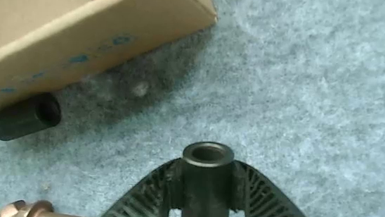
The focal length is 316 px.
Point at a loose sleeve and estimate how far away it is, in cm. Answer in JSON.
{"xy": [26, 117], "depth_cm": 16.8}
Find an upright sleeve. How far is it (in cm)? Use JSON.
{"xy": [206, 209], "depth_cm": 11.1}
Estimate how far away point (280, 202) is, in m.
0.099
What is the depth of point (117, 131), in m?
0.167
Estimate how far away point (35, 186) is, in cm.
18.3
